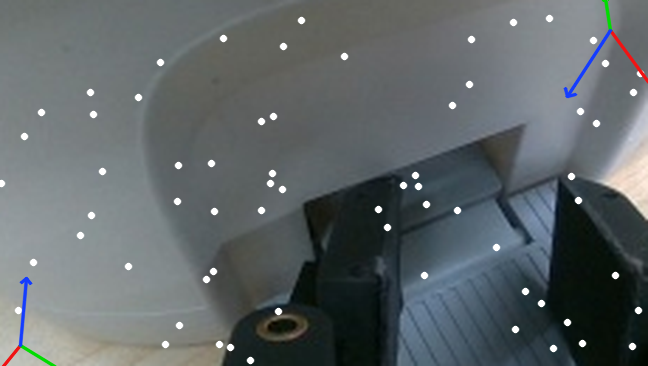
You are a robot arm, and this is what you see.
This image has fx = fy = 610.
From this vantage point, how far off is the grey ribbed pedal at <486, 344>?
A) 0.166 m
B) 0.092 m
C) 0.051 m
B
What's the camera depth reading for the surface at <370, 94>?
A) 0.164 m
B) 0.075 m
B
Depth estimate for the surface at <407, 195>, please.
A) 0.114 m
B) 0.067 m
A
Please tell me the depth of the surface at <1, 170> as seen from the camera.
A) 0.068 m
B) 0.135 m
A
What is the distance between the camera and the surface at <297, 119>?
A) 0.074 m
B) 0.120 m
A
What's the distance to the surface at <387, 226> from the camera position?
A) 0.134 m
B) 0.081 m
B
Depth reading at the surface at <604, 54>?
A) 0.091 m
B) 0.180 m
A
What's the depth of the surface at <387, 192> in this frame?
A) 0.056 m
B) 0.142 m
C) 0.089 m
C
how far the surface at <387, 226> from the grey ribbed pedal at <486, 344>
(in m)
0.028 m.
